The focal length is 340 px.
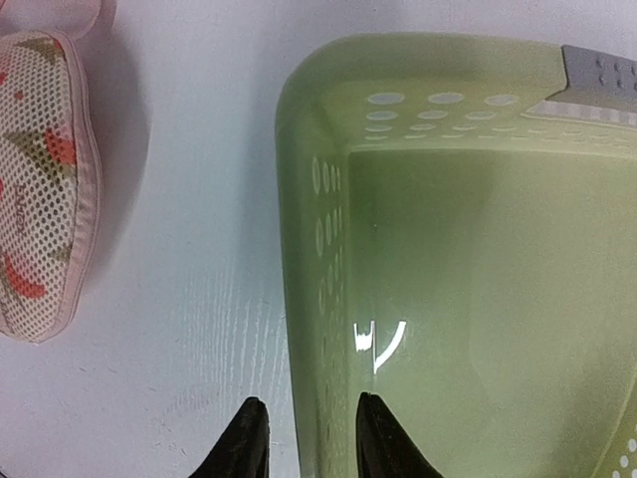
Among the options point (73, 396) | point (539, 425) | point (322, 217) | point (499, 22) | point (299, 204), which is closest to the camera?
point (299, 204)

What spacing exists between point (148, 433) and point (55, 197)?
6.70 inches

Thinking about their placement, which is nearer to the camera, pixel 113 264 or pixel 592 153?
pixel 592 153

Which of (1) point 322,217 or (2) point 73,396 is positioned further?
(2) point 73,396

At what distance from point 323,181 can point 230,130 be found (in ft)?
0.259

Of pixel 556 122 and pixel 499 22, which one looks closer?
pixel 556 122

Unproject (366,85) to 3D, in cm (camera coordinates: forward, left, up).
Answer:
(6.1, -1.1, 3.0)

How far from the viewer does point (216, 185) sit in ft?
0.512

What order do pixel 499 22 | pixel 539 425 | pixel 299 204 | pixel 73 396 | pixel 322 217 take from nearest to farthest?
pixel 299 204
pixel 322 217
pixel 499 22
pixel 539 425
pixel 73 396

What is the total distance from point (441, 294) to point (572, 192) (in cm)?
8.5

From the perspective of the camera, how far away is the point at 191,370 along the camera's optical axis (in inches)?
6.90

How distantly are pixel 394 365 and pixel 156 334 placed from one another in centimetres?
13.0

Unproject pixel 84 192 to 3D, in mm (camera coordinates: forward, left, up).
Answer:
(116, 92, 19)

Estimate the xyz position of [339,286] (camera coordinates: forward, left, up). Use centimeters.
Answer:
(12.9, -1.1, -1.8)

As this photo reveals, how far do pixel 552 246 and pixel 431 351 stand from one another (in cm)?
8.0

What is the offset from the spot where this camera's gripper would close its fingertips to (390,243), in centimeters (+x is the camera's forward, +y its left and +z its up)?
(5.6, -3.5, 5.0)

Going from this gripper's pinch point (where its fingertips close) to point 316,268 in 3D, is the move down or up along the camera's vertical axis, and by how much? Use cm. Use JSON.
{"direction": "up", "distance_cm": 4.5}

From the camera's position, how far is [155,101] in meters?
0.153

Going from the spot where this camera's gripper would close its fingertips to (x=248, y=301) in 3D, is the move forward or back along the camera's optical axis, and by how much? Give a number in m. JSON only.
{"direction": "forward", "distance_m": 0.069}

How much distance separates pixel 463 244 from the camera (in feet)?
0.476

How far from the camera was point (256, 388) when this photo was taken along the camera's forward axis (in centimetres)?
17.1

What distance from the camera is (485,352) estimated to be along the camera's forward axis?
0.152m

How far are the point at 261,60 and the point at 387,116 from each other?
0.086 metres

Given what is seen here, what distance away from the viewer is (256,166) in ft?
0.498

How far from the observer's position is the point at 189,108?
152 millimetres

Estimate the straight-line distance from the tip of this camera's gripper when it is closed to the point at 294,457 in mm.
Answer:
115

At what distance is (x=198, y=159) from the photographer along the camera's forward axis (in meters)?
0.155
